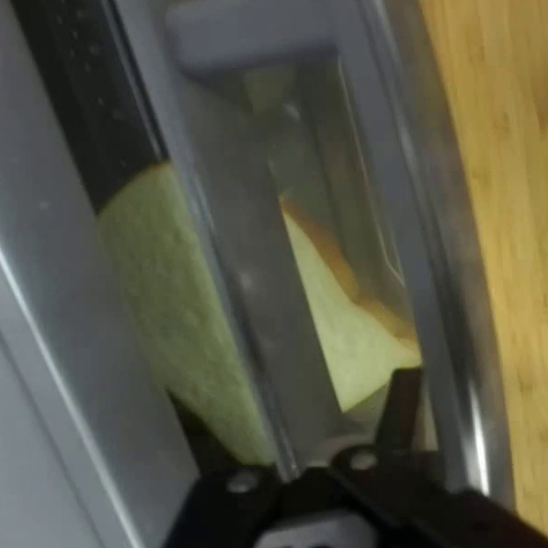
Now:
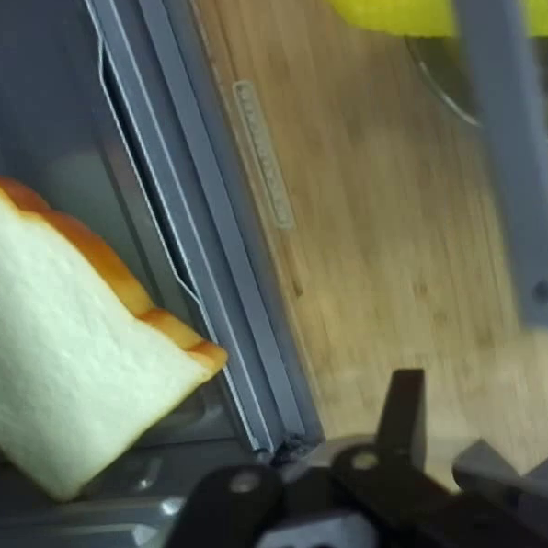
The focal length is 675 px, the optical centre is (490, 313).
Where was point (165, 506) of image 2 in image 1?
hidden
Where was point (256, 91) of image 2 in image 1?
[447, 75]
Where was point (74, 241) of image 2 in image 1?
[298, 224]
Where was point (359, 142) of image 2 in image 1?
[547, 129]
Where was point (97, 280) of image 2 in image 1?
[319, 264]
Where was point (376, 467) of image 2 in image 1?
on the gripper
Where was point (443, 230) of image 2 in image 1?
out of view
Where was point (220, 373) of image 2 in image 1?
[421, 359]
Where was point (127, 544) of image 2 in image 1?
hidden
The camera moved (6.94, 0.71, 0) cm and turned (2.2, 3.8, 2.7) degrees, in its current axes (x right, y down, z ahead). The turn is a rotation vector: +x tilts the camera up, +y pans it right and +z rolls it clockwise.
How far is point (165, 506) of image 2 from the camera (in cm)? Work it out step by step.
Match in image 1: hidden, so can't triangulate
Estimated depth ≈ 29.0 cm
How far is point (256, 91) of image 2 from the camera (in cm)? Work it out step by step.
Match in image 1: (447, 75)
Lens distortion: small
Without the rotation = (447, 75) rotated by (-2.2, -3.8, -2.7) degrees = (392, 106)
Parallax in x = 392 - 256 = 136 px
Pixels from centre = 392 - 490 = -98 px
Depth = (focal length * move right - pixels from centre * move ahead) / parallax = (675 * 6.94 - (-98) * 0) / 136 = (4684.5 - 0) / 136 = 4684.5 / 136 = 34.4 cm
